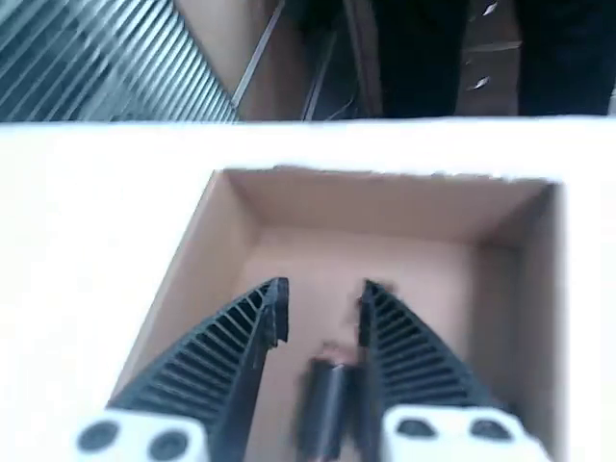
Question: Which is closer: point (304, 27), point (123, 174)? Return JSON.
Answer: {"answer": "point (123, 174)"}

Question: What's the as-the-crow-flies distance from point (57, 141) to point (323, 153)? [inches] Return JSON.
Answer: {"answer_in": 9.1}

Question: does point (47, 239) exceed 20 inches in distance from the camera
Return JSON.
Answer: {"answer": false}

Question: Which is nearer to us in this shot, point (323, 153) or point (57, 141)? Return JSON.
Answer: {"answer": "point (323, 153)"}

